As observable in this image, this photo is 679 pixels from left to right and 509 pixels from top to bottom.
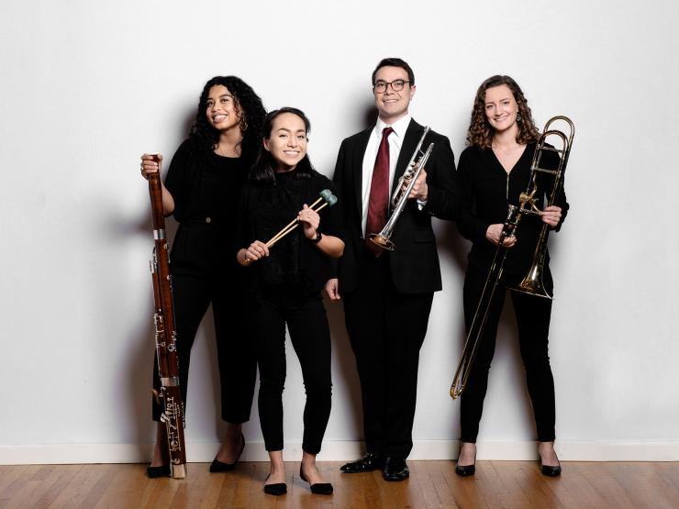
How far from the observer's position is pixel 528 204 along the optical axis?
3.44 m

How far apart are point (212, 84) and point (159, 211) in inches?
22.3

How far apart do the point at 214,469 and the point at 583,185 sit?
2008 mm

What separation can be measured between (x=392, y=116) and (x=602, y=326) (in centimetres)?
135

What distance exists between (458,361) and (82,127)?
1.96 metres

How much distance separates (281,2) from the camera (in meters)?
3.80

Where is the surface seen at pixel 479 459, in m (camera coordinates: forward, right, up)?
(3.91, 0.62, -0.91)

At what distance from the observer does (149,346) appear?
3.87m

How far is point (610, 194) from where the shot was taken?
12.6 ft

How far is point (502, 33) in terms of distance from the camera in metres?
3.80

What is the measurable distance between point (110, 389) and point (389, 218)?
1.51m

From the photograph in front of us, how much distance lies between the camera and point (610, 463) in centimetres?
386

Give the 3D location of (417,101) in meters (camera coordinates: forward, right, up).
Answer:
(3.80, 0.34, 0.67)

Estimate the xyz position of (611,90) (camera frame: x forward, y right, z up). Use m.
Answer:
(3.83, 1.18, 0.71)

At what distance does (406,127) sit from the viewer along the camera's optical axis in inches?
139

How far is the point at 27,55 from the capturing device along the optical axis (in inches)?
149

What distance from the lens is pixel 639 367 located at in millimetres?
3913

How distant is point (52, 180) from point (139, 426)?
116 cm
